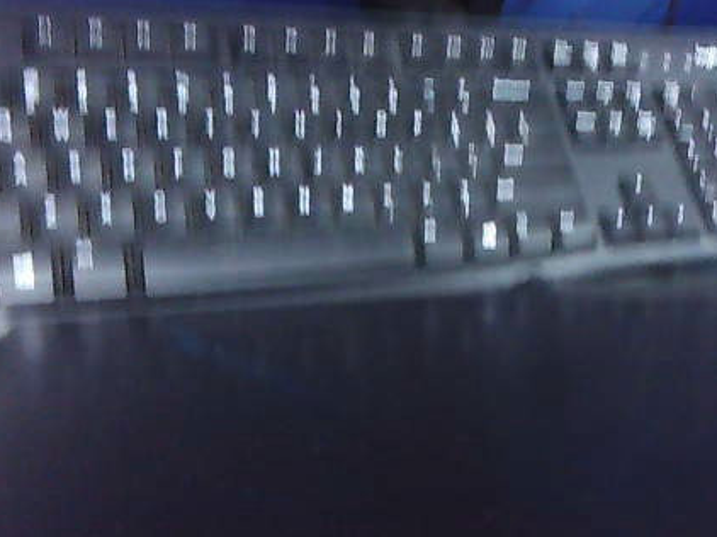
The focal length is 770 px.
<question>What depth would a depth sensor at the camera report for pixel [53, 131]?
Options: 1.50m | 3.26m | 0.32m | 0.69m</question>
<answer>0.32m</answer>
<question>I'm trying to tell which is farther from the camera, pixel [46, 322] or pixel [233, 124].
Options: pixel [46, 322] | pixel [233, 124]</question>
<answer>pixel [233, 124]</answer>
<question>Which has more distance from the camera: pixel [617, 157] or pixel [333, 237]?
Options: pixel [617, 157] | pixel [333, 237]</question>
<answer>pixel [617, 157]</answer>
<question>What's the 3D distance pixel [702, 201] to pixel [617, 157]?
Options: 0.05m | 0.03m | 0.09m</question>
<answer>0.05m</answer>
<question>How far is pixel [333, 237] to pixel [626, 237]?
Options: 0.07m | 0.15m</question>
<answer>0.15m</answer>
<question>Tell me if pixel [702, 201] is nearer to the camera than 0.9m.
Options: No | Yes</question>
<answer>Yes</answer>
